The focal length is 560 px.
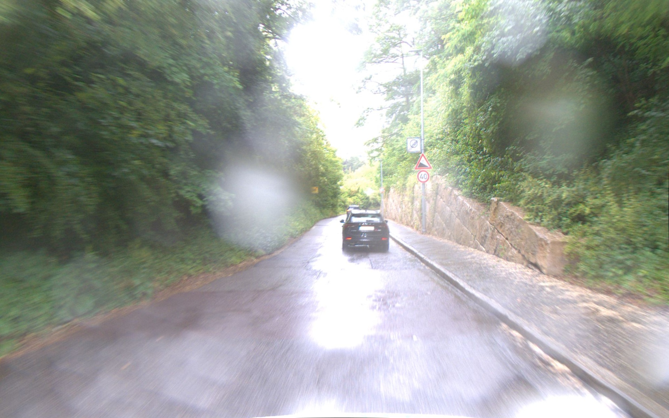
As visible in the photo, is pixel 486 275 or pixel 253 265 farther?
pixel 253 265

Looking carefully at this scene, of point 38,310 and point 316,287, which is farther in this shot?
point 316,287

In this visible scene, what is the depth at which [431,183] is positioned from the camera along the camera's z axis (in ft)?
93.5

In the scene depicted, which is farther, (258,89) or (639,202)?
(258,89)

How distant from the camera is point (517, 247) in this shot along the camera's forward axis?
12.7 m

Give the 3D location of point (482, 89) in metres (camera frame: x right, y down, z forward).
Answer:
(4.67, -3.62, 18.45)

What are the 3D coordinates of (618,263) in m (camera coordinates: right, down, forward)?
(4.54, 0.90, 9.15)

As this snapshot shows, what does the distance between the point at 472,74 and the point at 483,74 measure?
47 centimetres

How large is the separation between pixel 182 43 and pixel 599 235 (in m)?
7.63

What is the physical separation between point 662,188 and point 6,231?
10.8 m

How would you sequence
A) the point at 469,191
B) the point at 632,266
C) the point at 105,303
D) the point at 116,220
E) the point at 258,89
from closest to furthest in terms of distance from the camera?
the point at 105,303, the point at 632,266, the point at 116,220, the point at 258,89, the point at 469,191

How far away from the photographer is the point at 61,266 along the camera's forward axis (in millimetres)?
9025

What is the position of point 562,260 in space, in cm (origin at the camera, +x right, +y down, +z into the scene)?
(414, 98, 1047)

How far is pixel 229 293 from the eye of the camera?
10301mm

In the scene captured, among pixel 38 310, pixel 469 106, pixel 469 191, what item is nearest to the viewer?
pixel 38 310

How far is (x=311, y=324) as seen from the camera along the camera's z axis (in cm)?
744

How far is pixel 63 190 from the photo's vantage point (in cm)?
795

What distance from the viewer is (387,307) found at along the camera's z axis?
8.62 meters

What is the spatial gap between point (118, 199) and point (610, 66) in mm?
11968

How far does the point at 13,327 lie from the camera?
6.33 metres

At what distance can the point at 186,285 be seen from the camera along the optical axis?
444 inches

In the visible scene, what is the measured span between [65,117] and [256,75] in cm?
884

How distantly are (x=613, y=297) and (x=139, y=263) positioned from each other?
815 centimetres
